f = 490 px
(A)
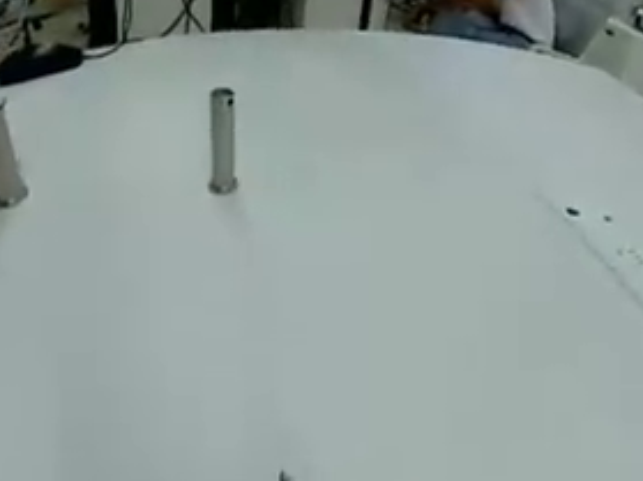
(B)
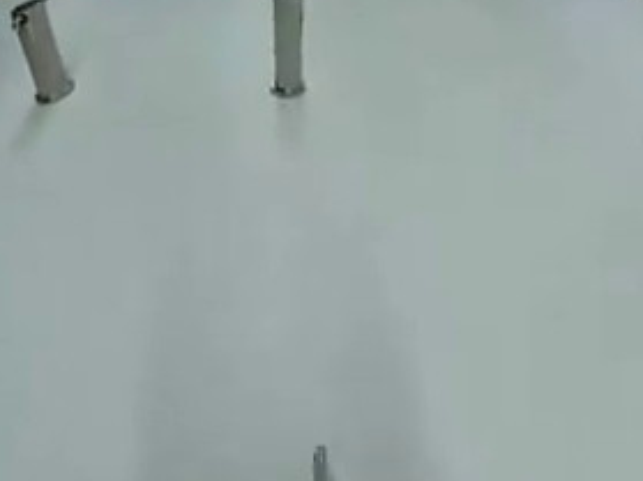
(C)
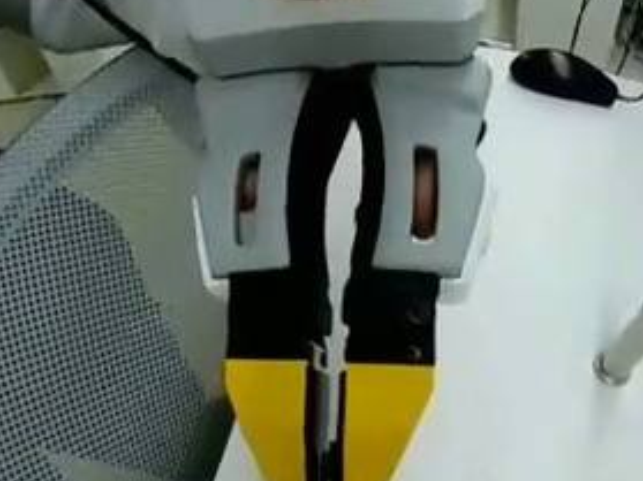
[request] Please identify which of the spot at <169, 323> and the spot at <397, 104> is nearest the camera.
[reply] The spot at <397, 104>
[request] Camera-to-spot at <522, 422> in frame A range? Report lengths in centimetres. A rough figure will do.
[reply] 18 centimetres
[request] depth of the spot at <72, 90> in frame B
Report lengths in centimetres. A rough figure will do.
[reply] 26 centimetres
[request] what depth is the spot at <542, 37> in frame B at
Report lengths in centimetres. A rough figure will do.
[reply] 34 centimetres
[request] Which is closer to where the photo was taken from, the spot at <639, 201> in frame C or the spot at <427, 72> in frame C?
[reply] The spot at <427, 72> in frame C
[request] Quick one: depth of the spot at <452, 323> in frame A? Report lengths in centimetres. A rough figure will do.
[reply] 22 centimetres
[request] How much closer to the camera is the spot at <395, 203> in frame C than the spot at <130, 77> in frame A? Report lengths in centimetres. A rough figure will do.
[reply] 35 centimetres
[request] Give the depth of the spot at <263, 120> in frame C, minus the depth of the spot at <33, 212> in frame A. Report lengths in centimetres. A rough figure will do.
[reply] -13 centimetres
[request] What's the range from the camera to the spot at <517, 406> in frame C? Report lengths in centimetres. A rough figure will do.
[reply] 24 centimetres
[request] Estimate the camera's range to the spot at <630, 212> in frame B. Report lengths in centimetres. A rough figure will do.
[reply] 21 centimetres
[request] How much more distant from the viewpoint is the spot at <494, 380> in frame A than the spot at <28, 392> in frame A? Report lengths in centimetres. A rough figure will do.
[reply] 3 centimetres
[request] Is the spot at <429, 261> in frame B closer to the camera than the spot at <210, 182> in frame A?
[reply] Yes
